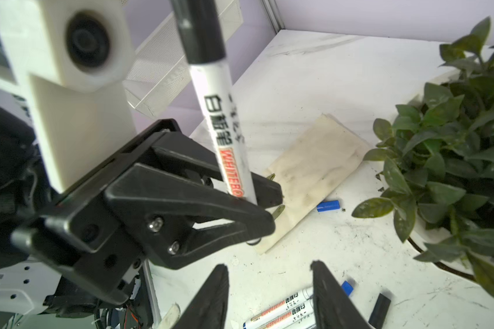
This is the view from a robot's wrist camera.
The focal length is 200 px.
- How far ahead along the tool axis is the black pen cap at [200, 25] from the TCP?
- 0.7 centimetres forward.
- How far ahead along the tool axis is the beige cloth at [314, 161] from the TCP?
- 25.4 centimetres forward.
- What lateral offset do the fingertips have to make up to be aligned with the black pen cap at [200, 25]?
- My estimate is 1.9 centimetres left.
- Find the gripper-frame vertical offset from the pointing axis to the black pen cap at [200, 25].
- Move the gripper 9.5 centimetres up.
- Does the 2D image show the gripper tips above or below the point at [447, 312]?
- In the 2D image, the gripper tips are above the point at [447, 312].
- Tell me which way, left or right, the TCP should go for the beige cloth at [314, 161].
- Right, judging by the image.
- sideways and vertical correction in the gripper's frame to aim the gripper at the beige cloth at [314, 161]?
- The gripper should go 9.0 centimetres right and 7.2 centimetres down.
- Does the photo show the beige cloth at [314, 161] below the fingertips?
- No.
